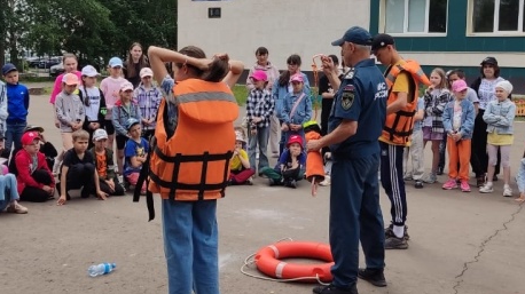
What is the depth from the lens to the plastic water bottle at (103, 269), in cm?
582.8
